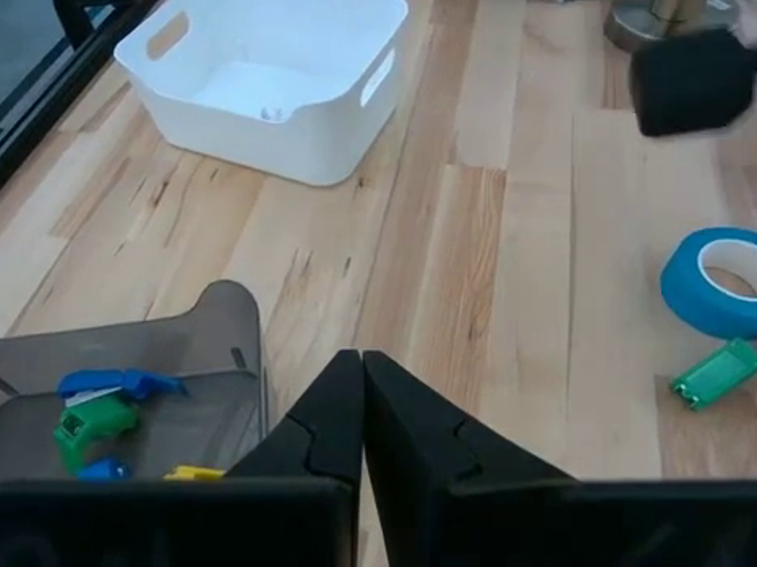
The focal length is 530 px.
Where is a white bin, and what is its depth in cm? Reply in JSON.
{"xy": [269, 89], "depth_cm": 46.8}
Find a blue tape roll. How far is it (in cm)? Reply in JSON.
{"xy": [727, 315], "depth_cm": 27.5}
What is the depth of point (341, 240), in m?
0.363
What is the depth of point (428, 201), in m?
0.373
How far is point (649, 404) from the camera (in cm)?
27.3
